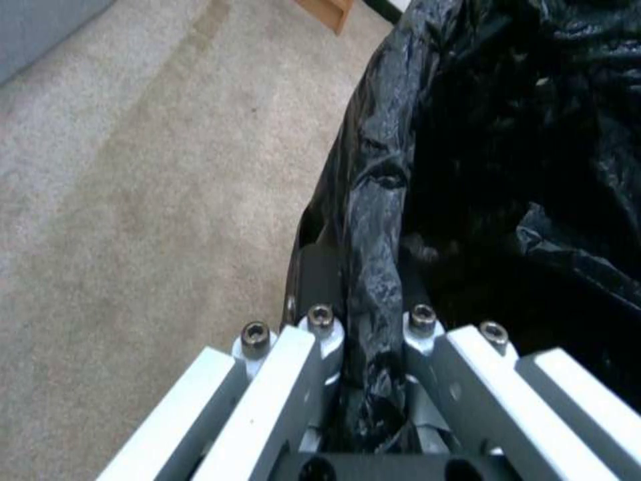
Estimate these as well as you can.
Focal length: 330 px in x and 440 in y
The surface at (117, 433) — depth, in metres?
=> Approximately 0.327 metres.
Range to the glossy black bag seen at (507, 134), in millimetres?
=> Maybe 186 millimetres.
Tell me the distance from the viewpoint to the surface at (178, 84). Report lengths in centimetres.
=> 58.0 centimetres from the camera.
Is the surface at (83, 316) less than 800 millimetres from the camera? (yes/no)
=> yes
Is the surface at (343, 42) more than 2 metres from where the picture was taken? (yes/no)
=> no
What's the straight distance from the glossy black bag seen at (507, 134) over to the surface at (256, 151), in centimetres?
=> 47.7 centimetres
